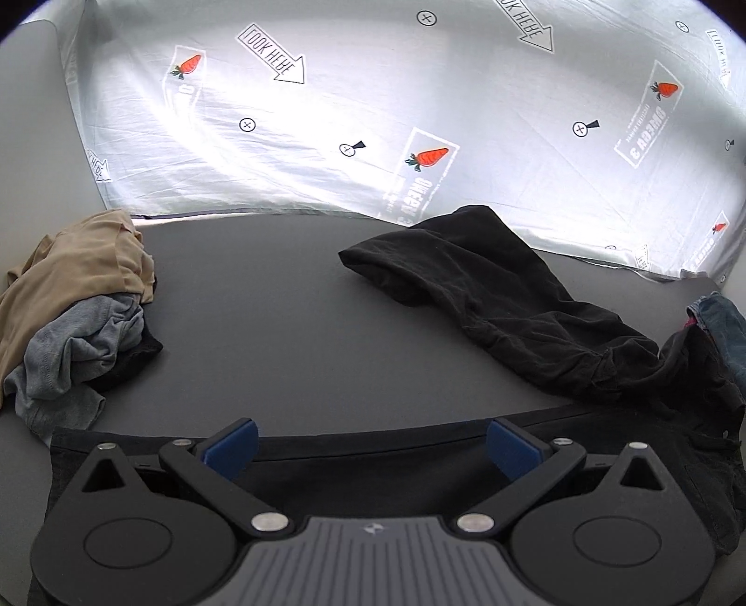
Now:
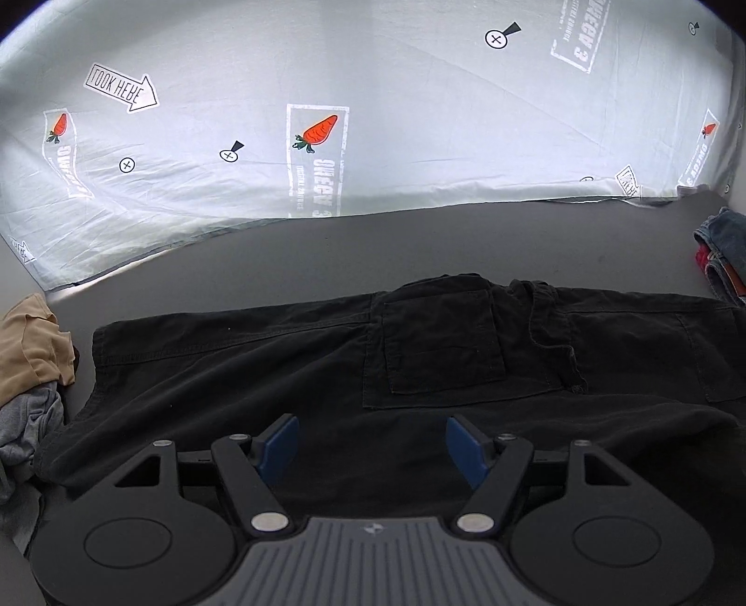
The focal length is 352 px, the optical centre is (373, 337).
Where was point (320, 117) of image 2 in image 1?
[435, 146]
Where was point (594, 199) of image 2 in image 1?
[612, 265]
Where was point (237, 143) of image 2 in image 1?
[360, 143]
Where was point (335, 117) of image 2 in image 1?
[446, 150]
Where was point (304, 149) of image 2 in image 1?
[413, 167]
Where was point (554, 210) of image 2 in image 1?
[581, 266]
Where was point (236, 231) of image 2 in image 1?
[325, 215]
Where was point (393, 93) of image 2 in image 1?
[495, 146]
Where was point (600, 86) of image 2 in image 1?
[641, 179]
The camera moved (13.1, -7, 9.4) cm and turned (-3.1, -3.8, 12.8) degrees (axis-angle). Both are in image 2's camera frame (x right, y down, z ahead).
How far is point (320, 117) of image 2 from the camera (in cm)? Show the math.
In image 1: (435, 146)
Lens distortion: too large to triangulate
Depth by eye: about 40.1 cm
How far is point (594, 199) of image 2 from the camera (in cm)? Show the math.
In image 1: (612, 265)
Lens distortion: too large to triangulate
Depth by eye: about 54.0 cm
